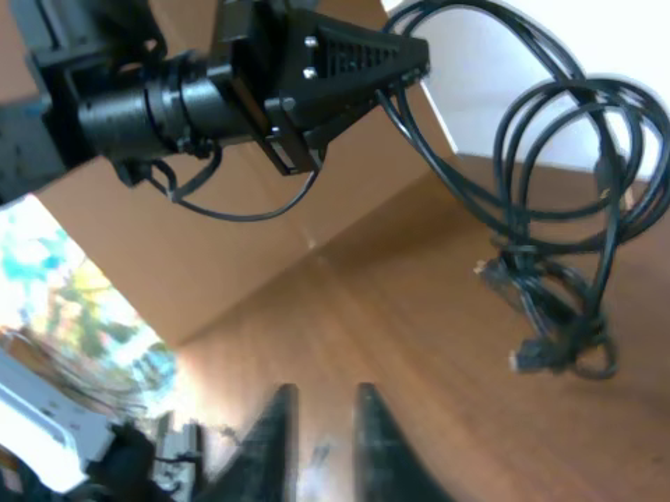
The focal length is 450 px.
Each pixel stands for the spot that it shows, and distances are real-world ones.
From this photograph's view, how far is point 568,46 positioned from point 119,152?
618 mm

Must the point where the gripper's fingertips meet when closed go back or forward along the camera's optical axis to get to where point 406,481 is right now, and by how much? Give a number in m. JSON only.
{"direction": "back", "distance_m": 0.036}

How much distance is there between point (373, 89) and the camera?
0.241 metres

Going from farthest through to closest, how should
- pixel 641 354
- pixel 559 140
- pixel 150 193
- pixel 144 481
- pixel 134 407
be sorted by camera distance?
pixel 134 407 > pixel 150 193 > pixel 559 140 > pixel 144 481 > pixel 641 354

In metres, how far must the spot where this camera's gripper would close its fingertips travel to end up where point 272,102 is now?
0.180

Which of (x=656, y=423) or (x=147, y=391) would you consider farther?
(x=147, y=391)

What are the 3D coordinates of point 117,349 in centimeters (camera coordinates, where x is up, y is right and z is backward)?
(-58.7, -129.5, -267.0)

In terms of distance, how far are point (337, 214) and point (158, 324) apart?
47.9 cm

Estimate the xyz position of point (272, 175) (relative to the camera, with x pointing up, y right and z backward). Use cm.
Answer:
(16.8, -13.7, -99.8)

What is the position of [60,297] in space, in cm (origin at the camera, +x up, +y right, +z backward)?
(-26.1, -153.5, -249.2)

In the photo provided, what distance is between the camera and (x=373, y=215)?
1055 millimetres

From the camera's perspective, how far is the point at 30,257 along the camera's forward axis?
93.97 inches

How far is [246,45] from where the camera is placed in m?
0.221

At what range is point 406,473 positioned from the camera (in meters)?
0.061

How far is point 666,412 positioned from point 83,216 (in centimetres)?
97.2

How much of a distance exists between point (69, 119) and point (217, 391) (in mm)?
613

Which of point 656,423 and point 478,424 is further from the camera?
point 478,424

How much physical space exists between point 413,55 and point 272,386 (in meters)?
0.577

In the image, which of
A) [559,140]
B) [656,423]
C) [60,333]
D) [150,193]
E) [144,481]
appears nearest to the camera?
[656,423]

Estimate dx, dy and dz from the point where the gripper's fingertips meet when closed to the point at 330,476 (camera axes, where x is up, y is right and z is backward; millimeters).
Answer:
(-217, -4, -411)

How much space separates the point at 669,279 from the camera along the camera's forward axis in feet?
1.585

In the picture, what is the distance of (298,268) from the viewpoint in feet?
3.393

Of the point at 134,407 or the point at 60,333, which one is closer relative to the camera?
the point at 60,333

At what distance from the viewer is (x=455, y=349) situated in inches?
22.18

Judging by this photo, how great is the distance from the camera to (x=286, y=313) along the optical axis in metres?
0.886

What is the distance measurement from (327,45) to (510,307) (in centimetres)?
43.7

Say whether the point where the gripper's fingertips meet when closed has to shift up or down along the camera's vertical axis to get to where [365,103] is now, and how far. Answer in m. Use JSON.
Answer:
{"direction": "up", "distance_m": 0.115}
